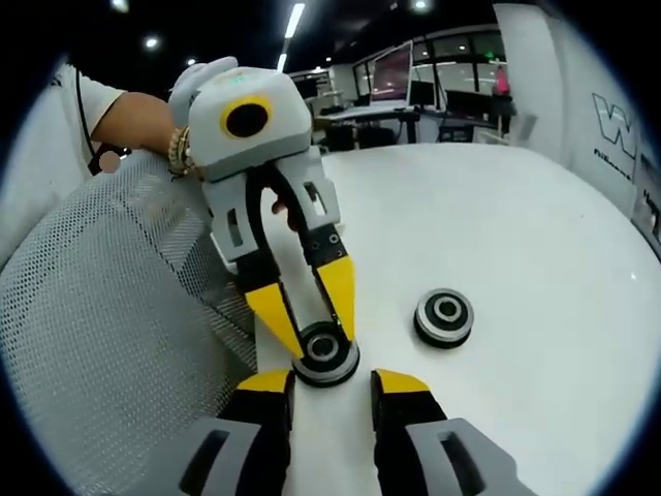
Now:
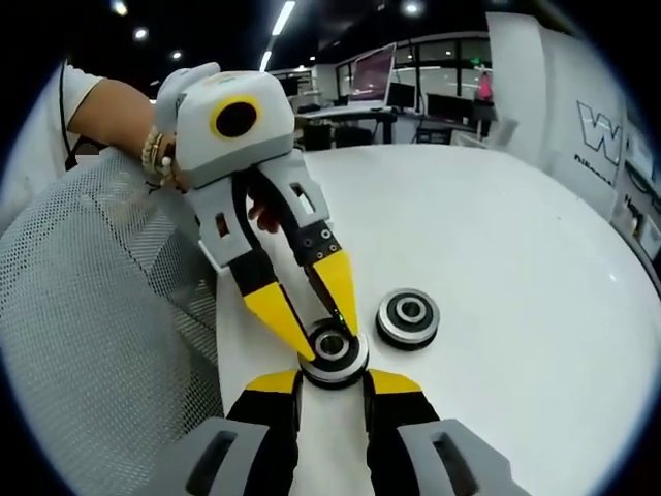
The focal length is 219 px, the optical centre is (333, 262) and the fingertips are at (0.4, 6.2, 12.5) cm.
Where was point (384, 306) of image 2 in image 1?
[423, 305]
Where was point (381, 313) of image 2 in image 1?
[420, 312]
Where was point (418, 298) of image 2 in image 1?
[454, 297]
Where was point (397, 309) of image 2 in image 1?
[434, 308]
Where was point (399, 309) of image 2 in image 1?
[436, 308]
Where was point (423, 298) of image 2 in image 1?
[459, 298]
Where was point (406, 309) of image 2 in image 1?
[443, 308]
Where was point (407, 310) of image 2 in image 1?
[444, 309]
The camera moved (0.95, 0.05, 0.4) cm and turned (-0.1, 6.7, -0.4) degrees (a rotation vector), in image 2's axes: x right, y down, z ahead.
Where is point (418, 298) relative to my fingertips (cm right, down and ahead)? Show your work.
Match in image 1: (454, 297)
Lens distortion: too large to triangulate
Depth by eye ≈ 13.9 cm
Right of the camera ≈ 5.8 cm
Down from the camera ≈ 2.4 cm
Offset = (right, down, depth) − fingertips = (5.8, 2.4, 13.9) − (0.4, 6.2, 12.5) = (5.4, -3.8, 1.4) cm
Would closing now pinch that exact spot? no
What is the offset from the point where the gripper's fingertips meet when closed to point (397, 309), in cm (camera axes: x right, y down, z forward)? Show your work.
Match in image 1: (434, 308)
Lens distortion: small
With the camera's turn undone = (434, 308) rotated by (0.1, -6.7, 0.4) degrees = (404, 306)
Shift in x = 404 − 397 = 7 px, too small to triangulate
Depth by eye ≈ 13.2 cm
Right of the camera ≈ 4.0 cm
Down from the camera ≈ 3.0 cm
Offset = (right, down, depth) − fingertips = (4.0, 3.0, 13.2) − (0.4, 6.2, 12.5) = (3.6, -3.2, 0.7) cm
Would closing now pinch that exact spot? no
